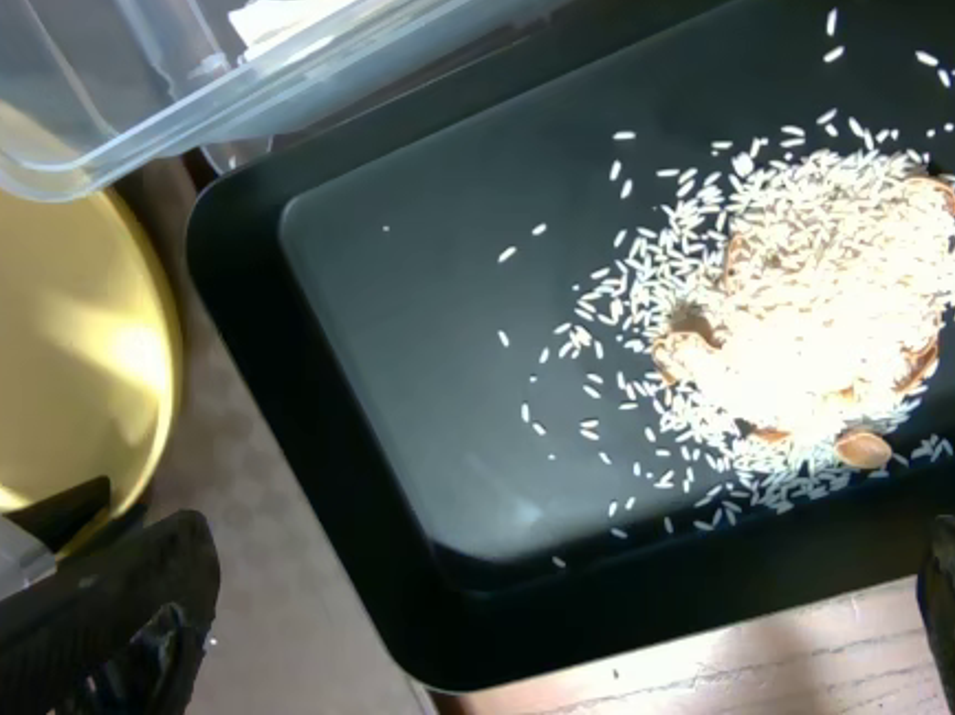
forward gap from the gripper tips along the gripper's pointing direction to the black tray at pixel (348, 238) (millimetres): 165
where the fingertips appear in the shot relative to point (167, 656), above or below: above
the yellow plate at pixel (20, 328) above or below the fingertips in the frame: above
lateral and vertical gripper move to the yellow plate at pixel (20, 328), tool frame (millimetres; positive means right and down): [-208, 46]
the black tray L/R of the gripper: left
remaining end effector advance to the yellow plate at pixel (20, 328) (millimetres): 172
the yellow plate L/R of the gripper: left
